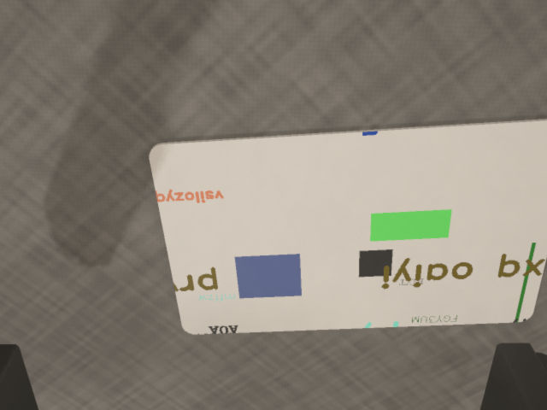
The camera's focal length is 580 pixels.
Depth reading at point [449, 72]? 111 mm
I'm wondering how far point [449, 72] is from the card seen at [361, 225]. 37 mm
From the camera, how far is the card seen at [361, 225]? 129 mm
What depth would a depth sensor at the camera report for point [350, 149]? 119 mm
